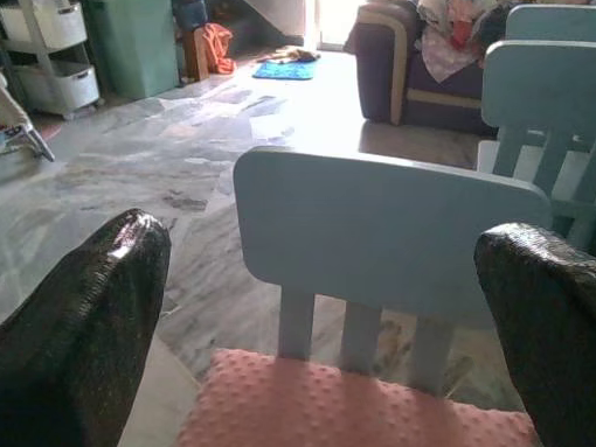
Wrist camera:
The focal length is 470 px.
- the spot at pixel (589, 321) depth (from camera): 7 cm.
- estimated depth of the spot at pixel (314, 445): 55 cm.
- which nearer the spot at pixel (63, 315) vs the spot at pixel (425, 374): The spot at pixel (63, 315).
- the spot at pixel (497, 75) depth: 99 cm.
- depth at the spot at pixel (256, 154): 59 cm.
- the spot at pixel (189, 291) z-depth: 131 cm.
